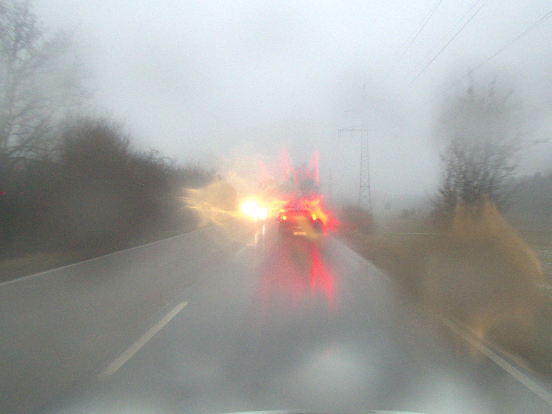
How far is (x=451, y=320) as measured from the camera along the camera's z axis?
300 inches

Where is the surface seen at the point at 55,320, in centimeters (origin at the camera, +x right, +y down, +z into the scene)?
(-280, 137, 724)

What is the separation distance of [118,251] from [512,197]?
1299 cm

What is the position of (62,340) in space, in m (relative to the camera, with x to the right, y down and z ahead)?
(-2.43, 1.45, 6.47)

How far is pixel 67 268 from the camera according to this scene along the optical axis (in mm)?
13873

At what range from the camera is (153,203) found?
148 feet

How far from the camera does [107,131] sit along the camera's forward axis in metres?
37.5

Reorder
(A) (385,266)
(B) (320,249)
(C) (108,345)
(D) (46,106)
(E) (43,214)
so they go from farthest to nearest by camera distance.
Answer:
(D) (46,106), (E) (43,214), (B) (320,249), (A) (385,266), (C) (108,345)

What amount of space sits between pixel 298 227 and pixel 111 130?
70.0ft

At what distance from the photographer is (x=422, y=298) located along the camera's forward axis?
941 centimetres

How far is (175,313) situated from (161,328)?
3.05ft

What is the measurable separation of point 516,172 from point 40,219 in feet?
58.5

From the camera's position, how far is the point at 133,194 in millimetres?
38659

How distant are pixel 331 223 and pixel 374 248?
2229 mm

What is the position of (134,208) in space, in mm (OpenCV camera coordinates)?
(-9626, 97, 38396)

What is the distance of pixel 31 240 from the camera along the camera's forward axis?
22224 mm

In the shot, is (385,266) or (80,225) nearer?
(385,266)

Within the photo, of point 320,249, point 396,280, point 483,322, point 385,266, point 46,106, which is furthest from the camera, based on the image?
point 46,106

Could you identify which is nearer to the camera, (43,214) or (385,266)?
(385,266)

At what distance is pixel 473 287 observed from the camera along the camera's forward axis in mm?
9316

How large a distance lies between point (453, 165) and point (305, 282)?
7.53 m

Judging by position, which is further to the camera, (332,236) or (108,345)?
(332,236)

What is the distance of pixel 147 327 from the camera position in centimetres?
699
